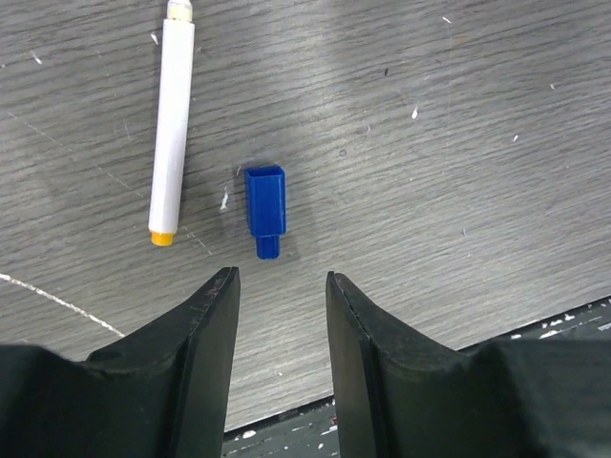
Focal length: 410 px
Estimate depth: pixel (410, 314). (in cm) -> Roughly 19.8 centimeters.
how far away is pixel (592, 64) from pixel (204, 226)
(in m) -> Estimated: 0.168 meters.
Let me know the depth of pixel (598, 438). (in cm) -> Estimated at 3.1 centimeters.
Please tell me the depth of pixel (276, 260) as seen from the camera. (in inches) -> The depth is 6.6 inches.
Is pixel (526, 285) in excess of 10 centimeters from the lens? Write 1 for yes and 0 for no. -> 1
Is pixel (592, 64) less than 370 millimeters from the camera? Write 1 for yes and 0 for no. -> 1
